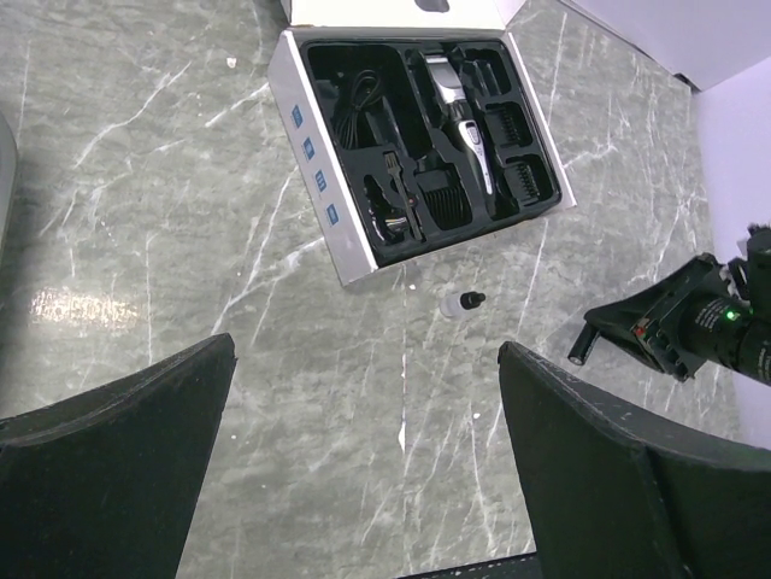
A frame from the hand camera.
Operator: If we drive the gripper forward 88 millimeters, do the fingertips stop short of the point where they'd be even with the tiny bottle?
Robot: yes
Operator: which way from the box located at <363, 238> are the jaws in the image, right or left?
Robot: right
Operator: To narrow the gripper's gap from the tiny bottle, is a move to the left or to the right needed?
Robot: right
